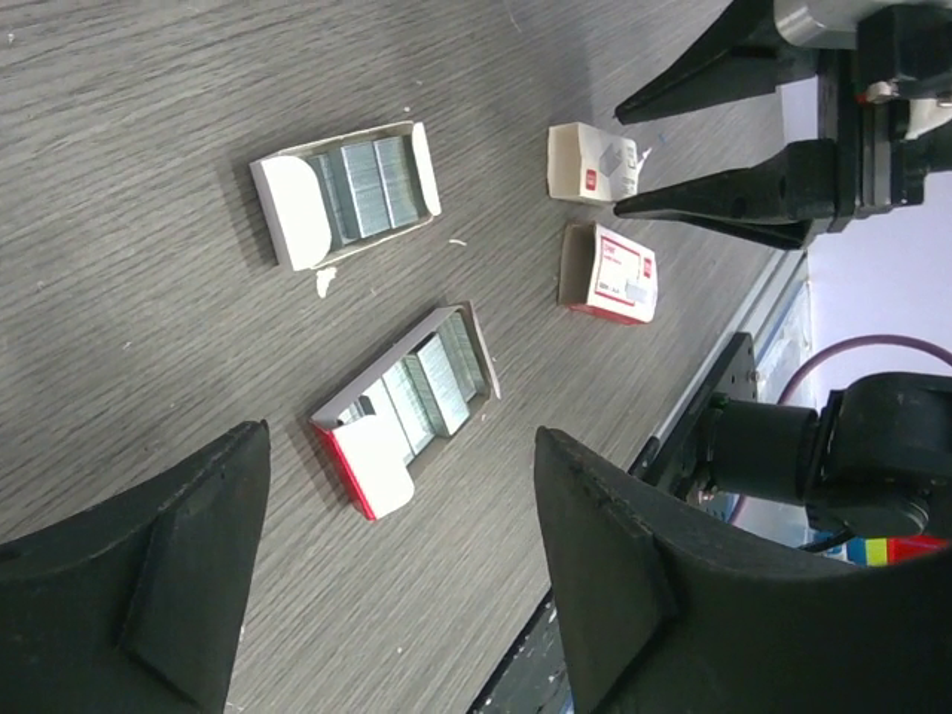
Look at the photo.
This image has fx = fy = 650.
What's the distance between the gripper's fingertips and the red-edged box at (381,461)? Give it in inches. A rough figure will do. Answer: I'd put it at 2 in.
